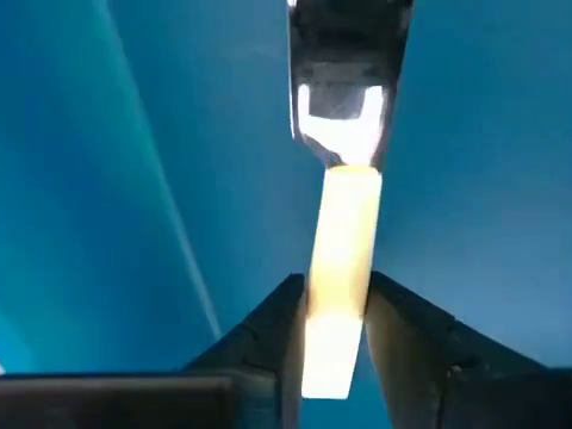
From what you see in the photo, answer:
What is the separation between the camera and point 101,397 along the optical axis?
0.036m

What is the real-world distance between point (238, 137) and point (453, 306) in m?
0.097

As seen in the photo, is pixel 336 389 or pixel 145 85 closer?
pixel 336 389

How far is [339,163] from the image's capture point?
0.093m

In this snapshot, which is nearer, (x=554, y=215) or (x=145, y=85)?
(x=554, y=215)

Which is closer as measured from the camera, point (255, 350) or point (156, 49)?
point (255, 350)

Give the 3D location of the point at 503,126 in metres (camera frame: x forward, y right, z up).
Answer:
(0.103, 0.059, 0.024)

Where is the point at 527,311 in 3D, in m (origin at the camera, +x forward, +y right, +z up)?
(0.128, 0.082, -0.033)

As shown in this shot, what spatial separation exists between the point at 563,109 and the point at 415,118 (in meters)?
0.036

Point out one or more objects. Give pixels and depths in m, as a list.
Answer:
- cream-handled knife (340, 227): 0.094 m

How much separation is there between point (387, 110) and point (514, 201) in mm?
55

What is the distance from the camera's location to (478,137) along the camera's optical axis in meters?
0.107

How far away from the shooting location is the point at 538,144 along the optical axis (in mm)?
102

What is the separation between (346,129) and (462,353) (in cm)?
5.2

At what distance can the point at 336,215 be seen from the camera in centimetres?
9.4

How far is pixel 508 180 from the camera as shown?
109mm

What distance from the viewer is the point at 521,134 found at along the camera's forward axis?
0.102 m

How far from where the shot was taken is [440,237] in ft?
0.411
